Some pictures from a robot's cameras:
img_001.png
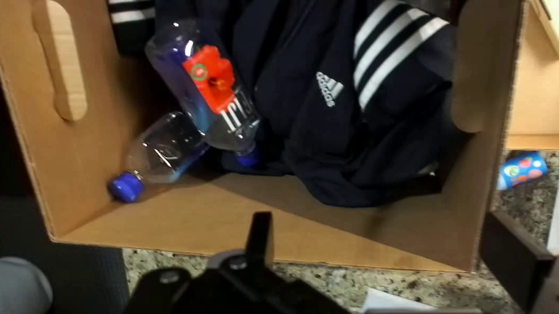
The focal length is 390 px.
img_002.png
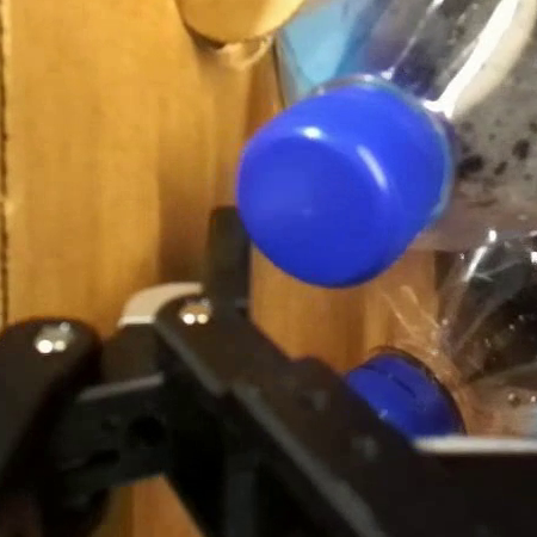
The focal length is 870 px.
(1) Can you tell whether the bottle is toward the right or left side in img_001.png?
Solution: Left.
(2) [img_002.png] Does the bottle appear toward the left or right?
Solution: Right.
